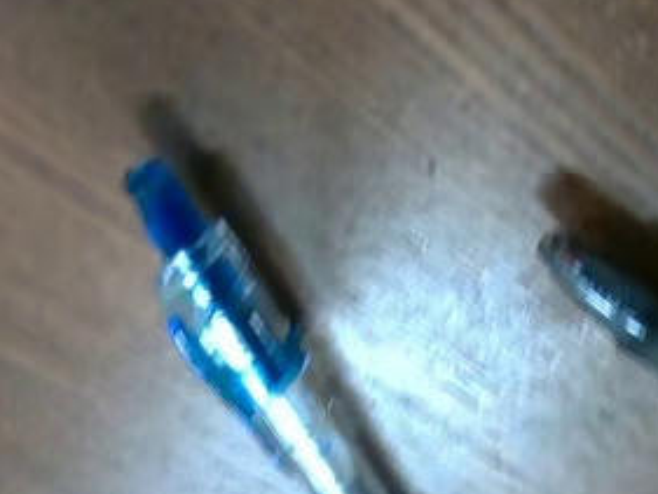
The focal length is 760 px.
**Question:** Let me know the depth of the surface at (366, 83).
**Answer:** 3.6 in

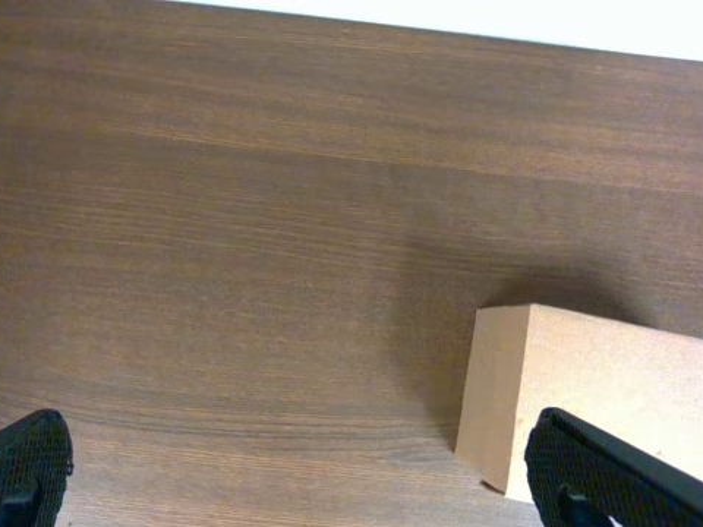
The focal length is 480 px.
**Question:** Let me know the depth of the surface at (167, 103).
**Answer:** 17.6 in

